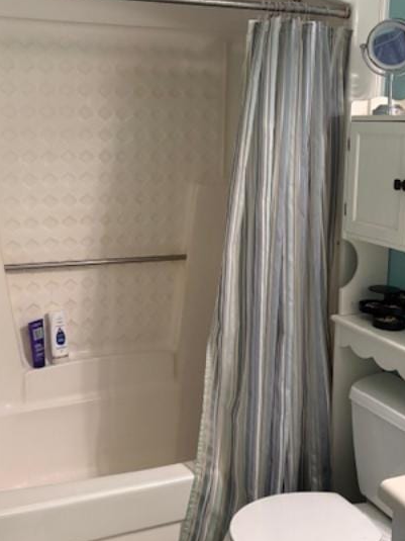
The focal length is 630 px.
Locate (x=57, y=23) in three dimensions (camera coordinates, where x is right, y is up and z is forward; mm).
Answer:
(-623, 1054, 2631)

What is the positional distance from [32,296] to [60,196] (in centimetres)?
46

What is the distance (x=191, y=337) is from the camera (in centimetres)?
301

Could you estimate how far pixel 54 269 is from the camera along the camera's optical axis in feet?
9.31

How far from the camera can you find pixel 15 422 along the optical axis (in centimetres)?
271

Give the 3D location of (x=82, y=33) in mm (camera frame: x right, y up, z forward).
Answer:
(-524, 1030, 2684)

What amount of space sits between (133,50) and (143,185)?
62 centimetres

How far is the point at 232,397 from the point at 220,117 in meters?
1.45

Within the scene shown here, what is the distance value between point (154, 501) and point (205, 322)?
109 centimetres

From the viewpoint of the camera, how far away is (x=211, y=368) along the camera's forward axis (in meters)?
2.13

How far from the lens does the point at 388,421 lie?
6.41 feet

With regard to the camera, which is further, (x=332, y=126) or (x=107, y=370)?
(x=107, y=370)

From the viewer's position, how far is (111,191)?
9.48 ft

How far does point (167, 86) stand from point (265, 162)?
3.55 feet

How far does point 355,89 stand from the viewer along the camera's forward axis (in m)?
2.14

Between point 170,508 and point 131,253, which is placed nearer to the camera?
point 170,508

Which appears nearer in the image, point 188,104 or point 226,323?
point 226,323

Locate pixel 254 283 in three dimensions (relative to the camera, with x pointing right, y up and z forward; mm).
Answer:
(165, -41, 2052)

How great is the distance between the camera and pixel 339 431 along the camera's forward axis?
7.55ft

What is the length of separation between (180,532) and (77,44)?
1.97 metres

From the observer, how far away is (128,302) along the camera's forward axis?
3021 millimetres
